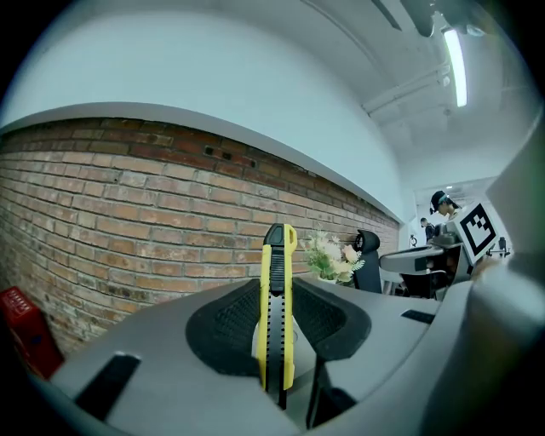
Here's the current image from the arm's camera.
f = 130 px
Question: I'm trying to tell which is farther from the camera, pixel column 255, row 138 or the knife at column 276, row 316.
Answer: Pixel column 255, row 138.

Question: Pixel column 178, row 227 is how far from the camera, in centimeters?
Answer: About 38.6 centimeters.

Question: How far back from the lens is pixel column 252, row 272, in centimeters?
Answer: About 50.4 centimeters.

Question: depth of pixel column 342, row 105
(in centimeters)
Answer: About 80.0 centimeters.

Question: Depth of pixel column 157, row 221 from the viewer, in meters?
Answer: About 0.350 meters.

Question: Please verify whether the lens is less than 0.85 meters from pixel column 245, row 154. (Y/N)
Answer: Y.

